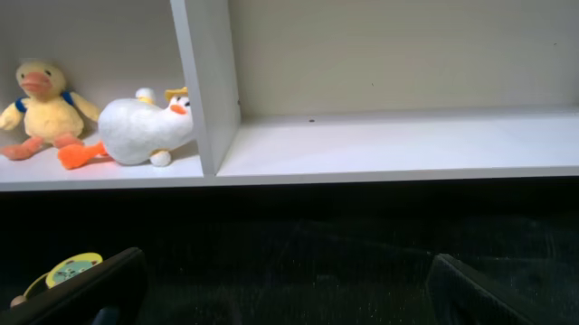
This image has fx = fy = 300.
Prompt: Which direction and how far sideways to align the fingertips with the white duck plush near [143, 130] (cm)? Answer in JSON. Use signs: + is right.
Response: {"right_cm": -16.3}

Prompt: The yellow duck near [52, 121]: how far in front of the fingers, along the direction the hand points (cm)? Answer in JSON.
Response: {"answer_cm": 28.6}

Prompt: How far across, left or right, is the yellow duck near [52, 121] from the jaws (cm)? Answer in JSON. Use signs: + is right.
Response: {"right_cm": -31.3}

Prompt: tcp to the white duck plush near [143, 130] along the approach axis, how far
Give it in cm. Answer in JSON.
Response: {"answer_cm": 22.7}

